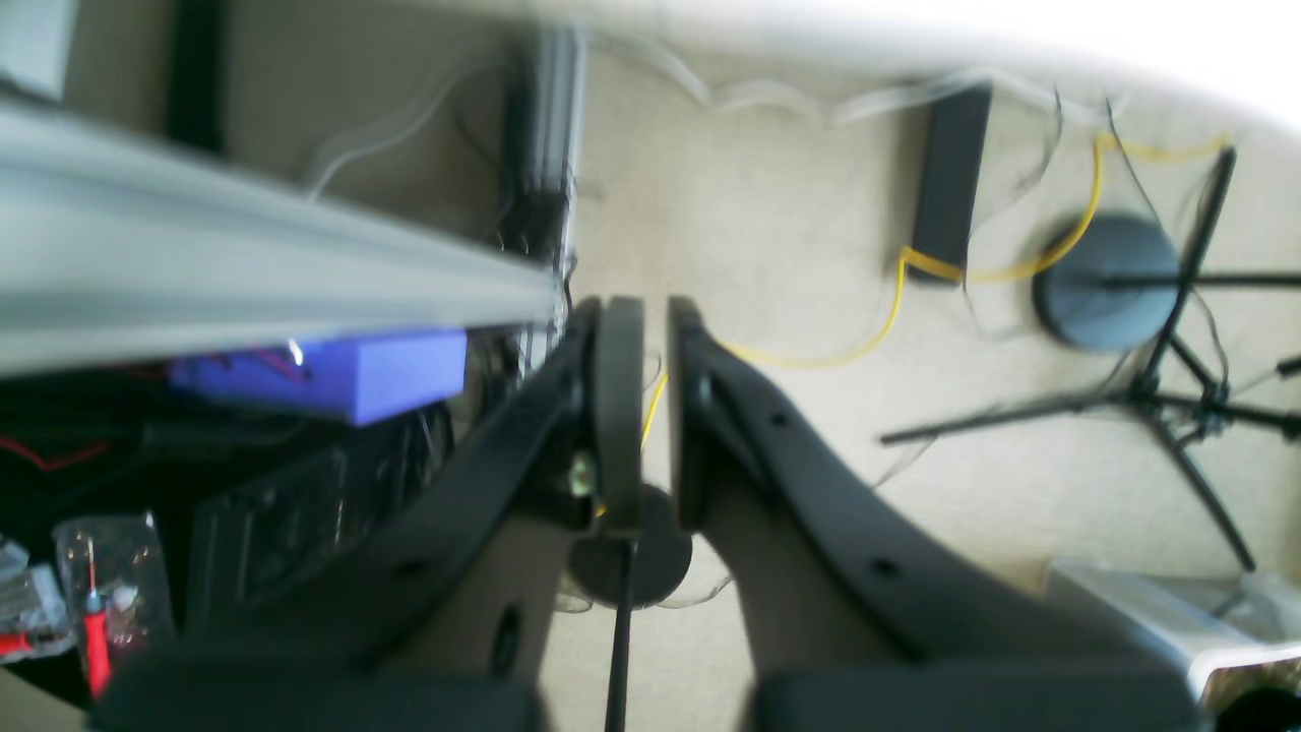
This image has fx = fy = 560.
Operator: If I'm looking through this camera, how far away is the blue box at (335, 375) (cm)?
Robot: 25.6 centimetres
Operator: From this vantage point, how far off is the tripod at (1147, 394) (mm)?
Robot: 929 millimetres
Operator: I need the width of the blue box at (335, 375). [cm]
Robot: 3.4 centimetres
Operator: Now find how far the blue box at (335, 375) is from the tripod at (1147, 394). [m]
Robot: 1.188 metres
